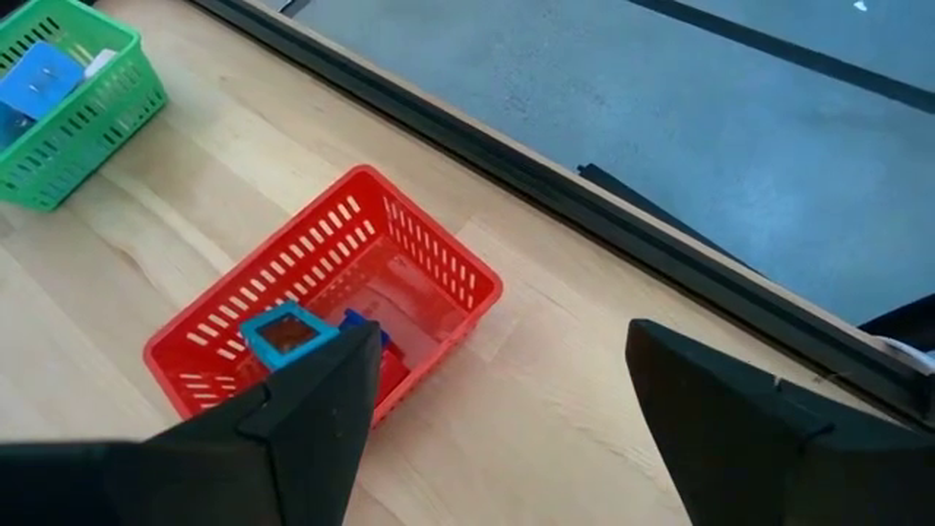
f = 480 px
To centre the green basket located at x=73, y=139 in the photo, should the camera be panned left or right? left
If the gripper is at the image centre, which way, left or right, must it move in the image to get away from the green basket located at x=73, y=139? right
